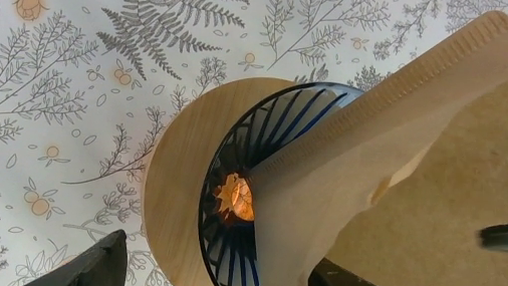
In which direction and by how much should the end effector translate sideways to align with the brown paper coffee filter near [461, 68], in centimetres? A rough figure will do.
7 centimeters right
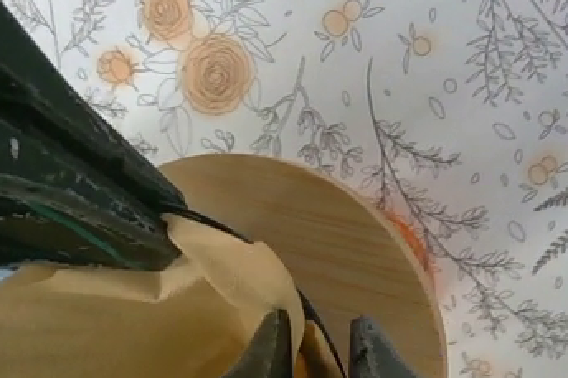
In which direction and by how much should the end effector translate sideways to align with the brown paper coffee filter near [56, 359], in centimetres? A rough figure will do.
6 centimeters left
